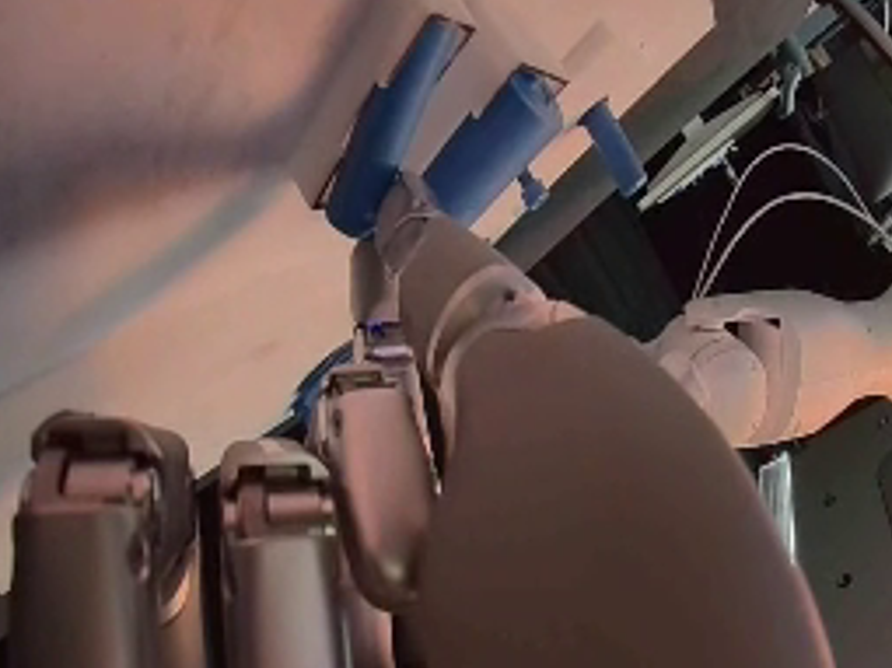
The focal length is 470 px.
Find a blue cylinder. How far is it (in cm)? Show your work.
Location: (494, 148)
Endpoints: (471, 121), (520, 170)
Apparent size = √((520 − 471)² + (170 − 121)²) = 69 px
Actual size ≈ 1.9 cm
Distance from the camera = focal length × actual size / apparent size = 470 × 1.9 / 69 = 12.9 cm
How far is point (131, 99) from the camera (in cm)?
6.6
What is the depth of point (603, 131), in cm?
22.7
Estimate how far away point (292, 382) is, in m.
0.307
